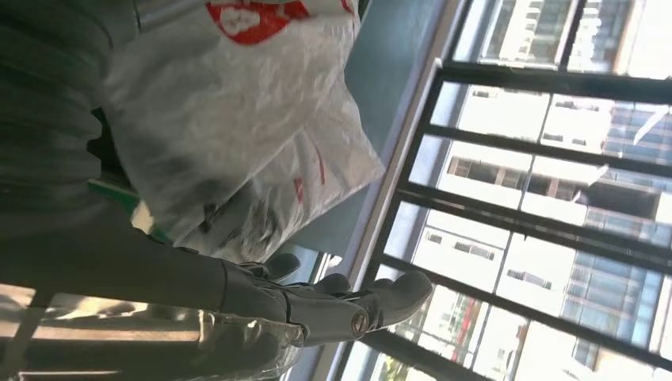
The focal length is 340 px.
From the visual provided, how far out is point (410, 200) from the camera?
231.6cm

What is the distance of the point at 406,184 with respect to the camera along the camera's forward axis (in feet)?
7.655

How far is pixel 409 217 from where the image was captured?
7.616 ft

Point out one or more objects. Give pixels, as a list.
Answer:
- package [237, 104]
